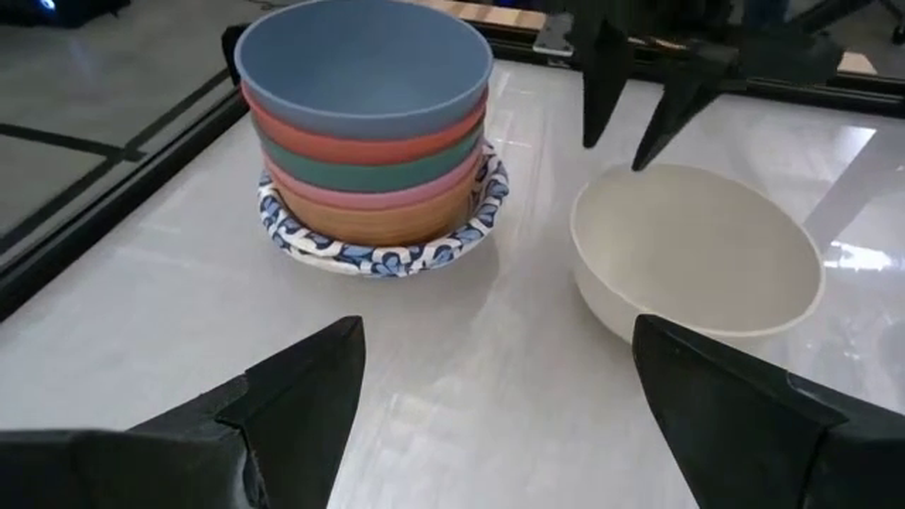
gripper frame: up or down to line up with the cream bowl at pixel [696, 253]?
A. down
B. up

A

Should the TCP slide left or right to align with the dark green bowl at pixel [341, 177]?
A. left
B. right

A

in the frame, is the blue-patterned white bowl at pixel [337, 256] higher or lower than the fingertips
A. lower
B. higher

B

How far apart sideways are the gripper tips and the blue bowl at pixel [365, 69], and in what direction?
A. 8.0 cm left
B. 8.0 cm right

A

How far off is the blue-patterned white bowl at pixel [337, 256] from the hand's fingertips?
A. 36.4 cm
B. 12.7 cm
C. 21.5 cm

C

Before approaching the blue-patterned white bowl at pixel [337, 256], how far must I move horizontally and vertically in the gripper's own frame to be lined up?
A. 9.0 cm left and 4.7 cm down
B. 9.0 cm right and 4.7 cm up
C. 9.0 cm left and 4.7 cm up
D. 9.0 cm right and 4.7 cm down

A

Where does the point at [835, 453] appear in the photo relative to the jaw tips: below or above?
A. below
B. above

A

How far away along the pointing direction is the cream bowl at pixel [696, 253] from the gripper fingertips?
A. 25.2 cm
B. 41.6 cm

A

